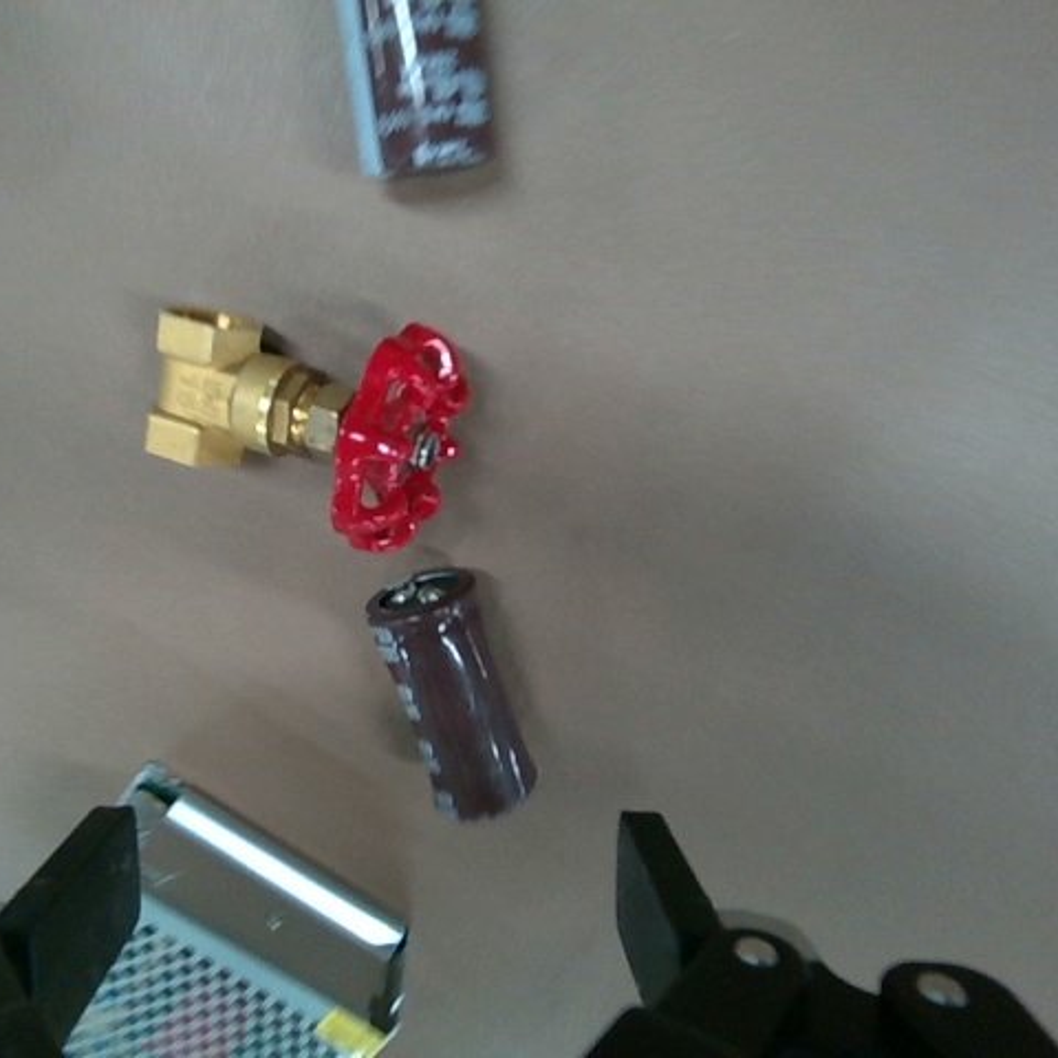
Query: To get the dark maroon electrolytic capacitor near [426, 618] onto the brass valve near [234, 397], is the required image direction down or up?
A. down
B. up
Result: B. up
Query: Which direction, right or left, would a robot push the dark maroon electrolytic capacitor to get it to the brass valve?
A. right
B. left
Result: B. left
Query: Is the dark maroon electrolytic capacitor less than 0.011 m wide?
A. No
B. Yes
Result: A. No
